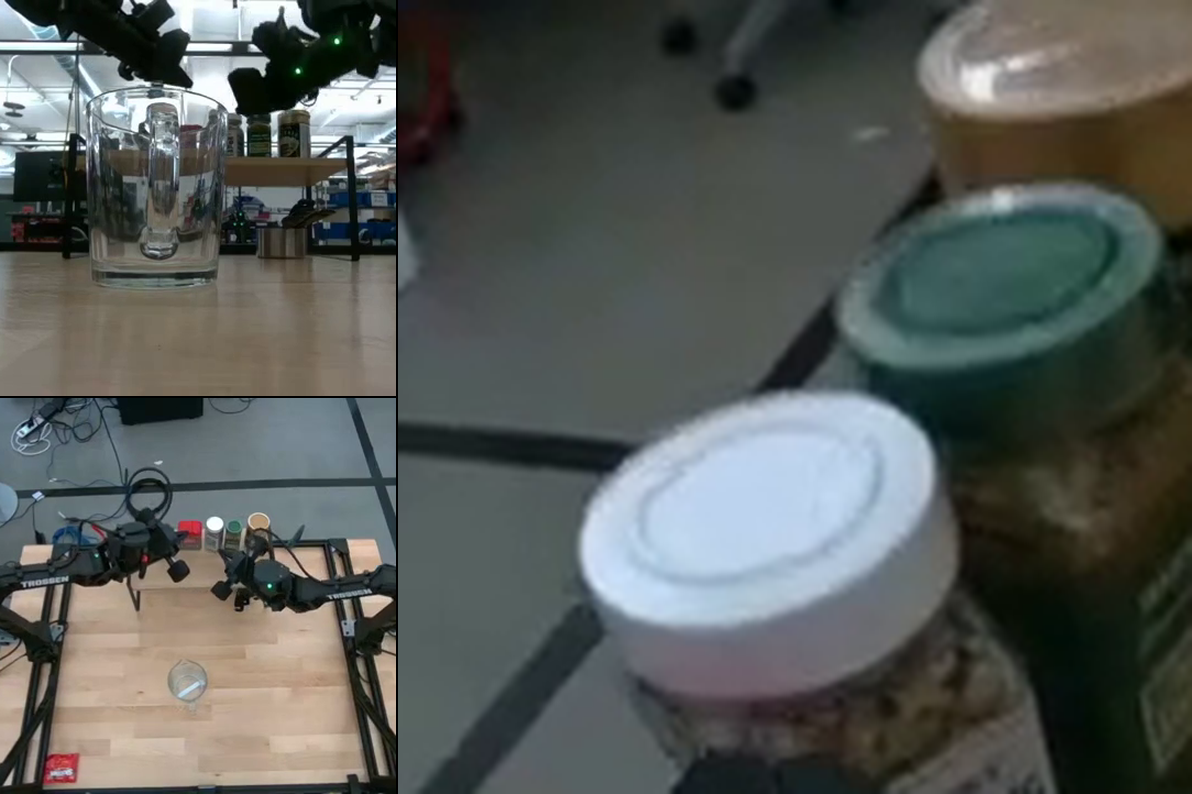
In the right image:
What's the as-the-crow-flies distance from the spot at (712,135) to the green-lidded jar @ (1066,509)? 9.0 feet
State how much farther from the camera the spot at (846,140) is than the spot at (415,689). 2.9 feet
The spot at (846,140) and the spot at (431,74): distance? 2.9 feet
Say the depth of the green-lidded jar @ (1066,509). 0.7 feet
For my depth test, please say which of the spot at (564,622) and the spot at (712,135) is the farther object. The spot at (712,135)
